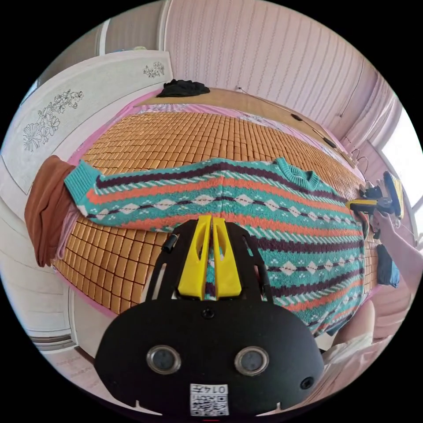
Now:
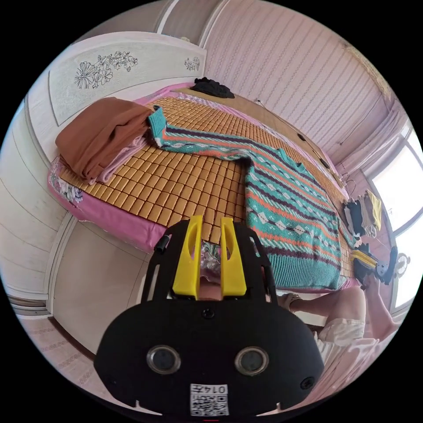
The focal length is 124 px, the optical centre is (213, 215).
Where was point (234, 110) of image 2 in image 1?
[206, 106]
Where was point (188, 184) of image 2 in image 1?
[128, 259]
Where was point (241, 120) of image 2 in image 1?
[212, 117]
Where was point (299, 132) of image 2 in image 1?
[293, 112]
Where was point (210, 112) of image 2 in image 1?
[172, 119]
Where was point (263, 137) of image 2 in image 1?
[245, 132]
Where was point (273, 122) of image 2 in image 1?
[259, 107]
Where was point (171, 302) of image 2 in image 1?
on the gripper
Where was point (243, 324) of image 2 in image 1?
on the gripper
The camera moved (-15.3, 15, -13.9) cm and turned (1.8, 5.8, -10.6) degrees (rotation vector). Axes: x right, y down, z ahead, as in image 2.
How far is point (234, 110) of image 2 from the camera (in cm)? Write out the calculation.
Match in image 1: (206, 106)
Lens distortion: too large to triangulate
Depth ~ 79.0 cm
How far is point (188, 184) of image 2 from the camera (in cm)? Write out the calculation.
Match in image 1: (128, 259)
Lens distortion: too large to triangulate
Depth ~ 34.1 cm
